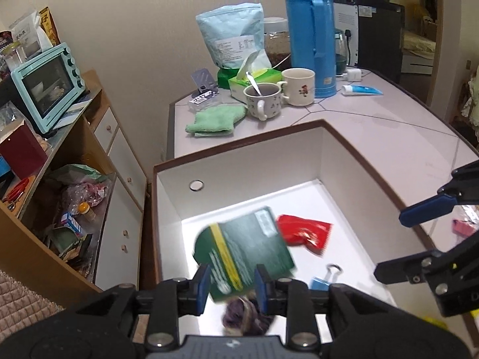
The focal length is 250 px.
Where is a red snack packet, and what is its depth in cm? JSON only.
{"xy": [304, 232], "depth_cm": 31.6}
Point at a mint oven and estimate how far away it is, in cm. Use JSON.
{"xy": [46, 92], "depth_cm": 69.2}
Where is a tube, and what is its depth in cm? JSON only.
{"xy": [361, 90], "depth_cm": 56.3}
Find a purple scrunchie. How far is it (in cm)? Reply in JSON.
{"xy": [248, 318], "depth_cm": 22.5}
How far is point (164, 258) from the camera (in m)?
0.233
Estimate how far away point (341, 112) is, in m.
0.529
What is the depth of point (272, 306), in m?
0.096
